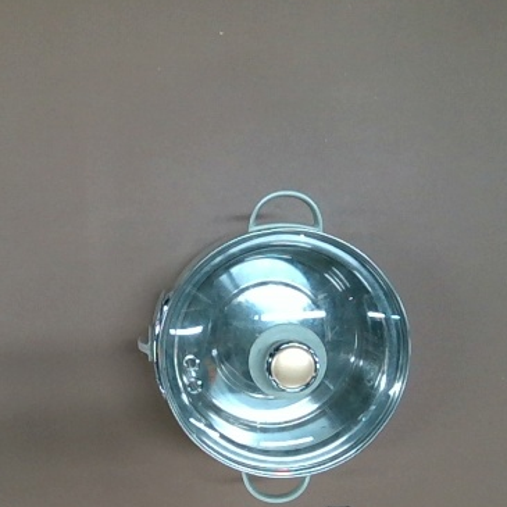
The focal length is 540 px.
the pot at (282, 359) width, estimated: 24.6 cm
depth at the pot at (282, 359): 45.9 cm
